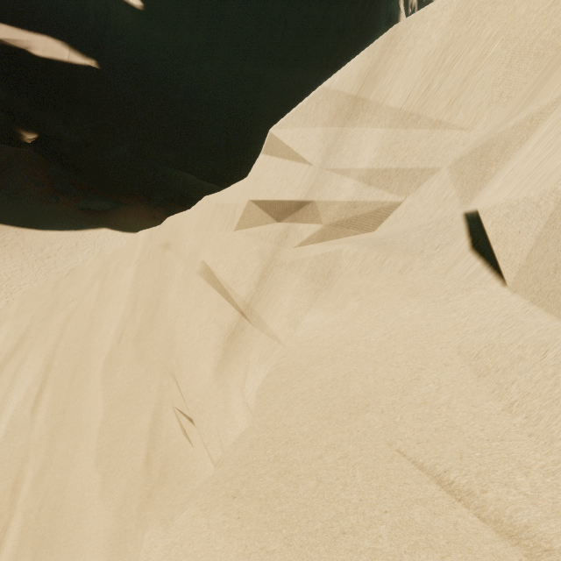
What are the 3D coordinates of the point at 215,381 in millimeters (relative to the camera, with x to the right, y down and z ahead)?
(-1039, 1612, 4465)

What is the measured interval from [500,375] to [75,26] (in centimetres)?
3475

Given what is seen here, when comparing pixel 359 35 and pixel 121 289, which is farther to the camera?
pixel 359 35

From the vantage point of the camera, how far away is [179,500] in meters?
3.99

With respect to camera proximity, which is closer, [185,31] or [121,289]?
[121,289]

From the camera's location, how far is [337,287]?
287 centimetres

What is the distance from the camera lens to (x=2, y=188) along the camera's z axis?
26.8 m

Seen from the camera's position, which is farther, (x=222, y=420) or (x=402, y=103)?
(x=222, y=420)

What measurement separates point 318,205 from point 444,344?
221 centimetres

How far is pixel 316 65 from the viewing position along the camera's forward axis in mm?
29578

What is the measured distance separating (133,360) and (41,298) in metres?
6.63

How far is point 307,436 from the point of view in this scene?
5.68 feet

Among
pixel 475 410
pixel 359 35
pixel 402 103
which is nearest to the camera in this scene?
pixel 475 410

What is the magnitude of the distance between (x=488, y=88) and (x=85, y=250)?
96.3 feet

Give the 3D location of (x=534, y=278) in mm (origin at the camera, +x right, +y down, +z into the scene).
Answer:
(1249, -11, 1381)

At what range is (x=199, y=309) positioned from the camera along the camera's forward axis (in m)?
5.32

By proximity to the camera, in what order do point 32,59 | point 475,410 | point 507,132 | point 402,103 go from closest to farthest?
1. point 475,410
2. point 507,132
3. point 402,103
4. point 32,59

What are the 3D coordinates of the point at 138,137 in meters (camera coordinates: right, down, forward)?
(-14.39, -14.48, 28.34)

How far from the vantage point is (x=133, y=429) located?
564 centimetres

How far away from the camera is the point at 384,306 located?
2.25 meters

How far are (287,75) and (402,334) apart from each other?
36158 millimetres

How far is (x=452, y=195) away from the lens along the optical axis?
89.4 inches

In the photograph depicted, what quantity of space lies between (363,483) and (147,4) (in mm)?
31242
